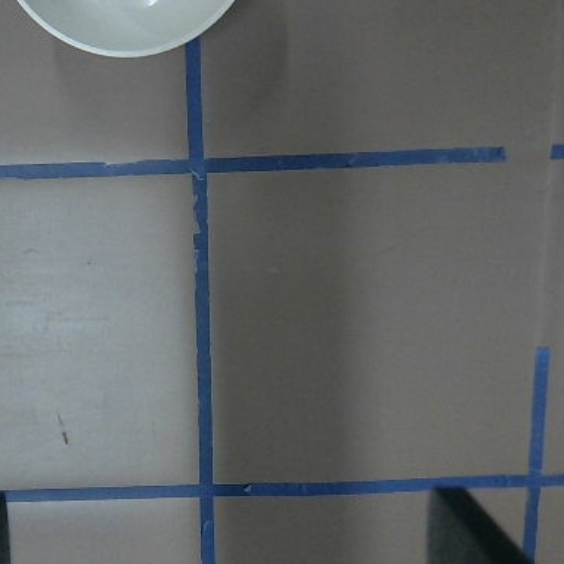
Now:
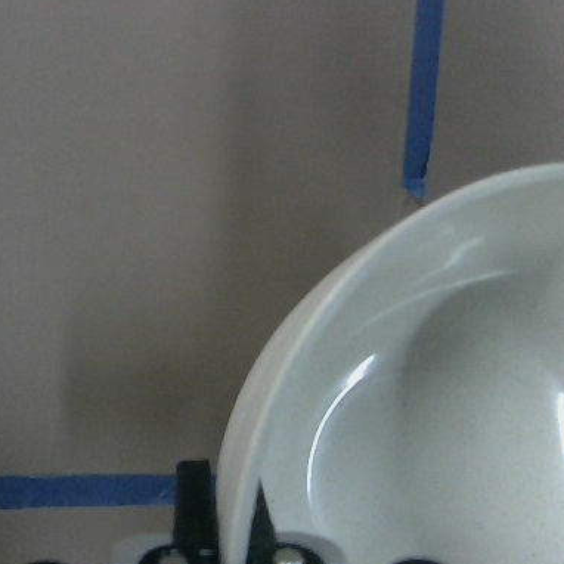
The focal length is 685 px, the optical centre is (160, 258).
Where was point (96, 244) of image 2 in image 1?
[404, 43]
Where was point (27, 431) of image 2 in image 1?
[375, 135]
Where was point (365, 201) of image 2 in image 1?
[541, 7]
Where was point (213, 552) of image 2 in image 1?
on the gripper
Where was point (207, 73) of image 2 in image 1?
out of view
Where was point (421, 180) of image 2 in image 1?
out of view
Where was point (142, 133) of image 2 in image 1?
out of view
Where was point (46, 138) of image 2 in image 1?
out of view
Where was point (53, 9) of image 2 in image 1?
out of view
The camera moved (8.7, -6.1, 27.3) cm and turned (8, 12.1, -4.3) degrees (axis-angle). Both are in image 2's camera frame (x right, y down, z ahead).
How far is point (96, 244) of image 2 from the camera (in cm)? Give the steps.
In image 1: (404, 43)
Lens distortion: small
Corrected for the turn = (404, 43) rotated by (-8, -12.1, 4.3) degrees = (256, 165)
Parallax in x = 256 − 96 = 160 px
Pixels from centre = 256 − 160 = 96 px
Depth = (focal length × move right − pixels from centre × move ahead) ÷ parallax = (685 × 8.7 − 96 × 27.3) ÷ 160 = (5959.5 − 2620.8) ÷ 160 = 3338.7 ÷ 160 = 20.9 cm
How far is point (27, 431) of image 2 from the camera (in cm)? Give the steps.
In image 1: (375, 135)
Lens distortion: small
Corrected for the turn = (375, 135) rotated by (-8, -12.1, 4.3) degrees = (227, 246)
Parallax in x = 227 − 27 = 200 px
Pixels from centre = 227 − 160 = 67 px
Depth = (focal length × move right − pixels from centre × move ahead) ÷ parallax = (685 × 8.7 − 67 × 27.3) ÷ 200 = (5959.5 − 1829.1) ÷ 200 = 4130.4 ÷ 200 = 20.7 cm
